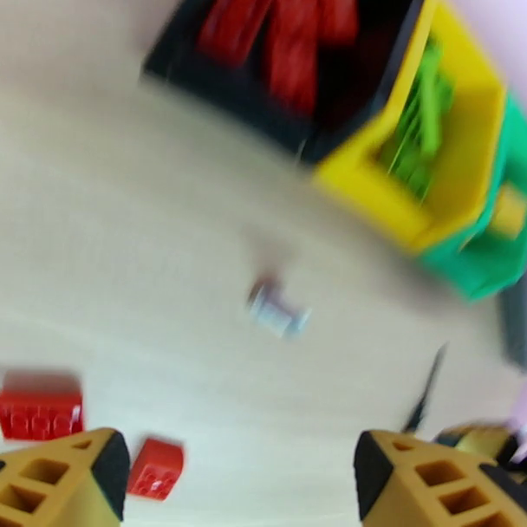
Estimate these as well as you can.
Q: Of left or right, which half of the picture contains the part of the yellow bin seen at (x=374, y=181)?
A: Right
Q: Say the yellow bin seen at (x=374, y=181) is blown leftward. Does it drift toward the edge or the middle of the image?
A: The middle
